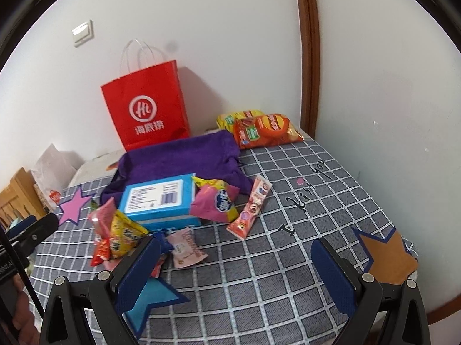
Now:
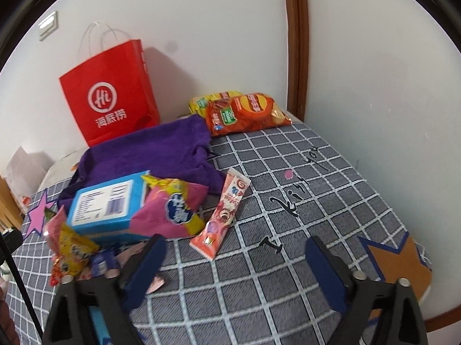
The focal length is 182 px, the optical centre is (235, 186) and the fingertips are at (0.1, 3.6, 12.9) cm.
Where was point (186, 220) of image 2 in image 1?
[228, 209]
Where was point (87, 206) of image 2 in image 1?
[141, 198]
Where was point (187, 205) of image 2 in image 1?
[229, 198]
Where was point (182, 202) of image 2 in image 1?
[226, 196]
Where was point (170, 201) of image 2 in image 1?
[218, 195]
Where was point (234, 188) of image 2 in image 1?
[261, 189]
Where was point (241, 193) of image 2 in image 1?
[265, 193]
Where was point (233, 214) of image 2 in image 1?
[259, 208]
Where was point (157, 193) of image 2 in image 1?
[207, 188]
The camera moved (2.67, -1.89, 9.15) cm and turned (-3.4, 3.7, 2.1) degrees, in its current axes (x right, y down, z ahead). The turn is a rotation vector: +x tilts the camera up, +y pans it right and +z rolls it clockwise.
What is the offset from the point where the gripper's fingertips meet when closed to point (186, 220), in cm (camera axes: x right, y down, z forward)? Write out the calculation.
Same point in image 1: (228, 209)
Lens distortion: small
Without the rotation = (228, 209) rotated by (3.4, -3.7, -2.1) degrees = (217, 199)
Disparity in x = 217 - 186 = 31 px
Pixels from centre = 217 - 235 = -18 px
Depth = (focal length · move right - pixels from centre · move ahead) / disparity = (182 · 2.67 - (-18) · 9.15) / 31 = (485.94 - (-164.7)) / 31 = 650.64 / 31 = 21.0 cm
Right of the camera ≈ -5.9 cm
Down from the camera ≈ 4.1 cm
From the fingertips = (right, down, depth) - fingertips = (-5.9, 4.1, 21.0) - (0.1, 3.6, 12.9) = (-6.0, 0.5, 8.1) cm
Would the fingertips close on that exact spot? no
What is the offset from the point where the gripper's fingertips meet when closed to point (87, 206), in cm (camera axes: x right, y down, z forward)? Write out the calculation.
Same point in image 1: (141, 198)
Lens distortion: too large to triangulate
Estimated depth ≈ 20.3 cm
Right of the camera ≈ -22.1 cm
Down from the camera ≈ 3.1 cm
From the fingertips = (right, down, depth) - fingertips = (-22.1, 3.1, 20.3) - (0.1, 3.6, 12.9) = (-22.2, -0.5, 7.4) cm
Would the fingertips close on that exact spot? no
